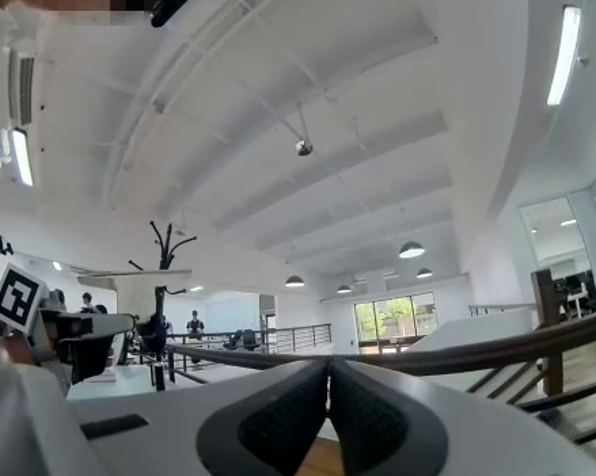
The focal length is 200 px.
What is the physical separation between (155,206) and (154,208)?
0.059 meters

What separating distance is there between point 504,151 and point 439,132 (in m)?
1.830

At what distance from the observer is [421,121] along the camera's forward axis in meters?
2.583

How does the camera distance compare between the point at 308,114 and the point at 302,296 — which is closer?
the point at 308,114

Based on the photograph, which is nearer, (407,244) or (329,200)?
(407,244)

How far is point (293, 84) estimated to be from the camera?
226.6 cm

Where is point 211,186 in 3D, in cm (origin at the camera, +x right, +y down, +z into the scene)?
(-177.3, -105.6, 414.2)

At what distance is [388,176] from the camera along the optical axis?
371.1 centimetres

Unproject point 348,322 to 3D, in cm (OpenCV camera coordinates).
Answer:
(166.5, 287.9, 648.5)

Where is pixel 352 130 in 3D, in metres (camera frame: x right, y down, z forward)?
(0.776, -1.661, 2.929)

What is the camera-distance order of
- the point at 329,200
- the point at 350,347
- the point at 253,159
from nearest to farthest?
the point at 253,159
the point at 329,200
the point at 350,347

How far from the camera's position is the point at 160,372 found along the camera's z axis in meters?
0.885

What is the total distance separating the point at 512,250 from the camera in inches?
75.47

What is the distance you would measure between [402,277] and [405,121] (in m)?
5.007

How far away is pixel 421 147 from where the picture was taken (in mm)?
2993

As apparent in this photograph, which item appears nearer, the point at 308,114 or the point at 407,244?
the point at 308,114

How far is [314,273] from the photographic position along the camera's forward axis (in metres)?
6.924

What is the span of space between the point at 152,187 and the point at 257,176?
2.080 meters

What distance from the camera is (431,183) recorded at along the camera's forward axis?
3710mm

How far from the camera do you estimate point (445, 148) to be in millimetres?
2912

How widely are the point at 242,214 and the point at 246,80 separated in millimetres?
3110

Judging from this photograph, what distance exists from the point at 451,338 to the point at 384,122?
9.868 ft

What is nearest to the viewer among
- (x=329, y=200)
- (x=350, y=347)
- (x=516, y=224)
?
(x=516, y=224)
